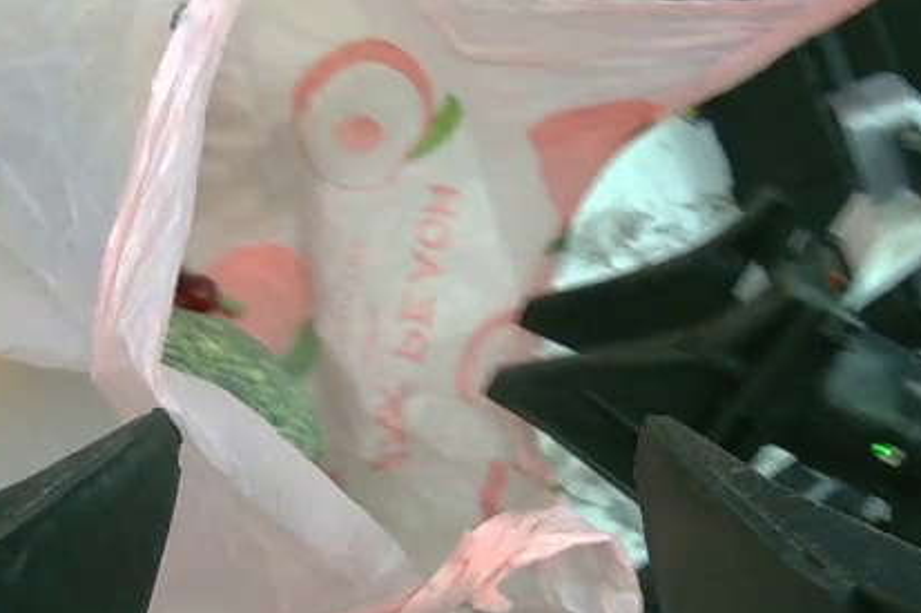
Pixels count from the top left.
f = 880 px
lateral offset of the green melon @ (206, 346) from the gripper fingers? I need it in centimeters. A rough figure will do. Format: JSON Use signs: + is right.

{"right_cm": -8}

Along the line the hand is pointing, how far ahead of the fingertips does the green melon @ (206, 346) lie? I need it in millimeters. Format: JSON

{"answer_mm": 108}

